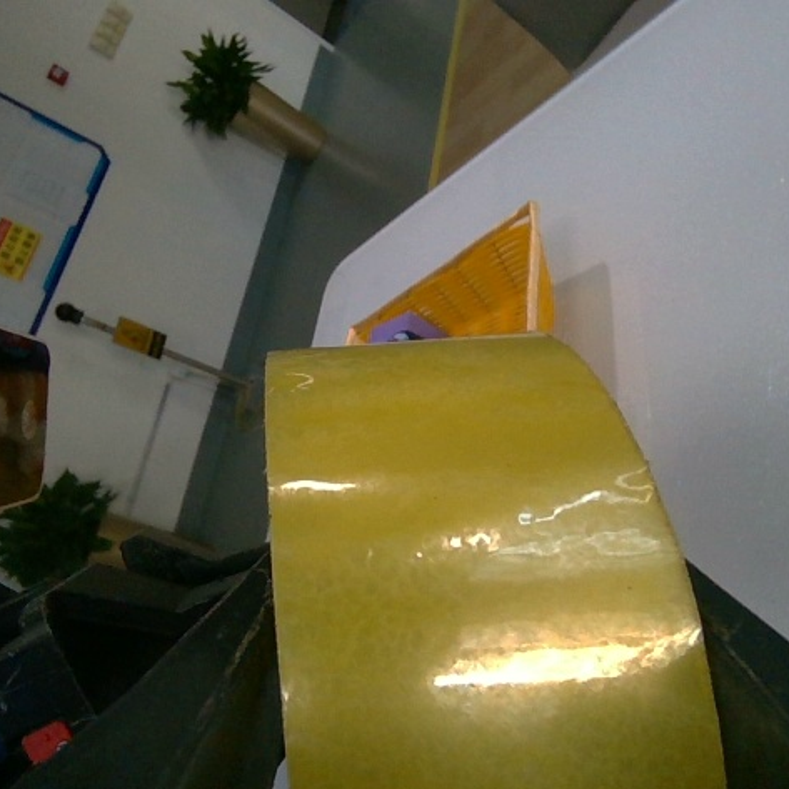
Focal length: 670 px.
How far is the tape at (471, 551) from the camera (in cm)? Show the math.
Physical size: about 4.7 cm
Opposite edges: (274, 588), (685, 563)
Size in the image = sqrt((685 - 274)^2 + (588 - 563)^2) = 412 px
Depth = focal length * physical size / size in the image = 670 * 4.7 / 412 = 7.6 cm
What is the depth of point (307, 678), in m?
0.071
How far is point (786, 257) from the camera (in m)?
0.402
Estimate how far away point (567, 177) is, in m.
0.606
